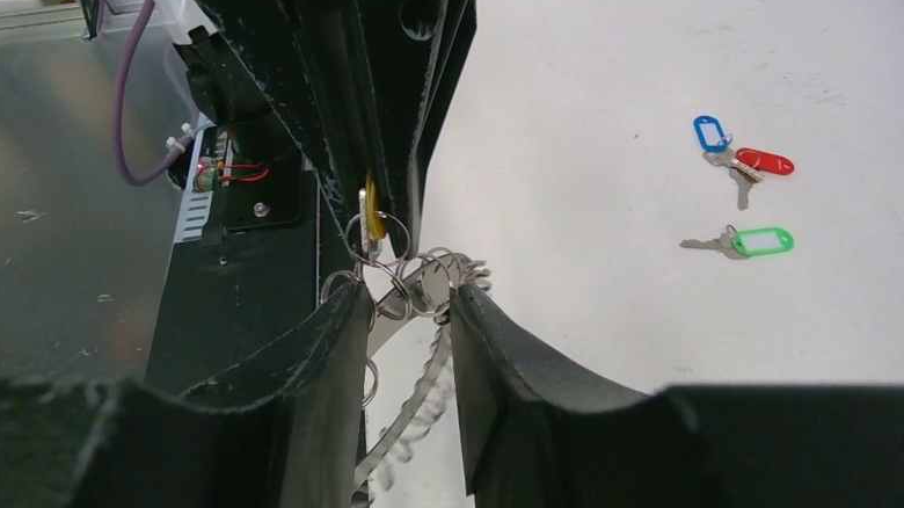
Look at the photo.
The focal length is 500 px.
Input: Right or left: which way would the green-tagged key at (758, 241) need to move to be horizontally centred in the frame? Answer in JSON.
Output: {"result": "left"}
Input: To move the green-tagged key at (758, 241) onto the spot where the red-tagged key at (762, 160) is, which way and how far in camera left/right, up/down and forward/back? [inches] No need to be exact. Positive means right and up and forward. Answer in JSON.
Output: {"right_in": 1, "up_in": 3, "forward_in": 2}
